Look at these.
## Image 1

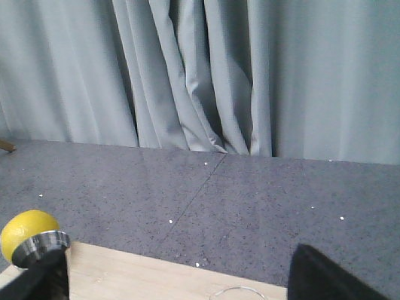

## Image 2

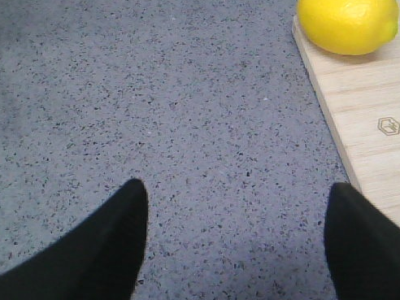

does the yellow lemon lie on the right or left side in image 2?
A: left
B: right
B: right
